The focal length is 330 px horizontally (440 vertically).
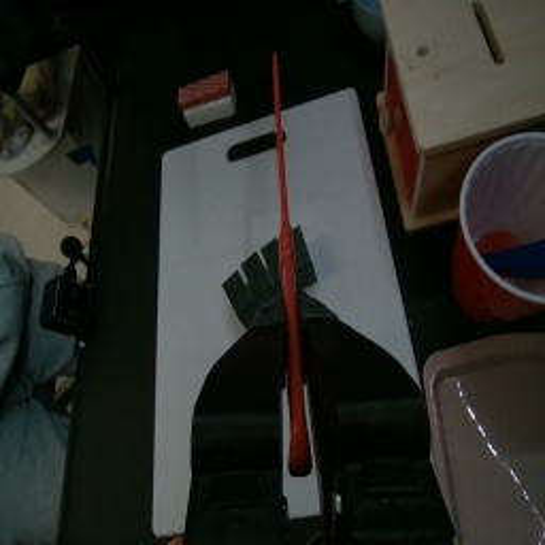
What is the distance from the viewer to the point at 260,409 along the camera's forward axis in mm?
74

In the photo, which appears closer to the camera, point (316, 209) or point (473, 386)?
point (473, 386)

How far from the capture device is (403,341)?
317mm

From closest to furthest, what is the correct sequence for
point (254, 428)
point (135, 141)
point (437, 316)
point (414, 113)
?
point (254, 428) → point (414, 113) → point (437, 316) → point (135, 141)

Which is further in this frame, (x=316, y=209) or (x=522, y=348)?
(x=316, y=209)

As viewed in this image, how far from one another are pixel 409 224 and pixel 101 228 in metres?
0.397

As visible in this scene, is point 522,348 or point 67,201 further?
point 67,201

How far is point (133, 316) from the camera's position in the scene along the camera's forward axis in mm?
400

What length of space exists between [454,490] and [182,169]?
0.408 meters

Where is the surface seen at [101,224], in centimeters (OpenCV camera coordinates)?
(-24.2, -5.1, 46.1)

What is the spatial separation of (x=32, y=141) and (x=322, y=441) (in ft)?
3.296

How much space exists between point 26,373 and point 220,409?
2.374 feet

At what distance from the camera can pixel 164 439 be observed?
1.121 feet

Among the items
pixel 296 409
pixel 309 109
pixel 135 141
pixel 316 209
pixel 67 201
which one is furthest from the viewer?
pixel 67 201

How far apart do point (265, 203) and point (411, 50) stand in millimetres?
193

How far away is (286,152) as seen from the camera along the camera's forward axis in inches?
16.54

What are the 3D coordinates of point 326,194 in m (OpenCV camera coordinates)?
(0.060, -0.068, 0.387)

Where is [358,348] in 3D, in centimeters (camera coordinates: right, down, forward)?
(2.3, 1.6, 9.2)

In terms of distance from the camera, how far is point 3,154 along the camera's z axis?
85.0 cm

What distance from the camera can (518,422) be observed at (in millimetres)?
275

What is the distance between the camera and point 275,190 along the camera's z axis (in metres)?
0.406

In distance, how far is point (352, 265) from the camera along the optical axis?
353 mm

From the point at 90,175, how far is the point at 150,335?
73.9cm
